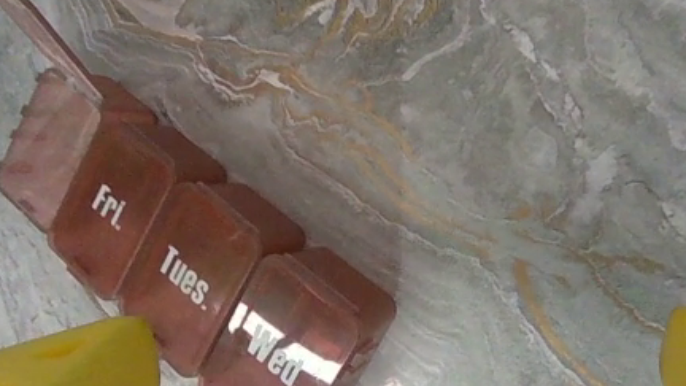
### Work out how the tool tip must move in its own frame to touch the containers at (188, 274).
Left: 5.0 centimetres, down: 2.3 centimetres, forward: 4.3 centimetres.

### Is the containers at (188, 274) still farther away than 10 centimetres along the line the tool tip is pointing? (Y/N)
N.

